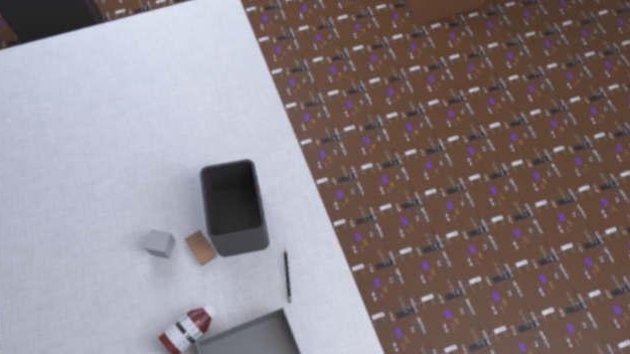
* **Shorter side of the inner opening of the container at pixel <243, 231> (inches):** 3.9 inches
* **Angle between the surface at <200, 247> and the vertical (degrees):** 90°
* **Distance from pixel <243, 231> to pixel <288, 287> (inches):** 5.9 inches
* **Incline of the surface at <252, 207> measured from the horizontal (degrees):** 0°
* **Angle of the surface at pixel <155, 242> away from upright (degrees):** 90°
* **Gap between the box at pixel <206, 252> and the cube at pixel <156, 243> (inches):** 0.8 inches
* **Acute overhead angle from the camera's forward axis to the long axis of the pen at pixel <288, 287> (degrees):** 6°
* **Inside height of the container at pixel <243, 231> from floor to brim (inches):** 4.0 inches
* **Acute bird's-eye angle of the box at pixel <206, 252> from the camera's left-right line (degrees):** 55°
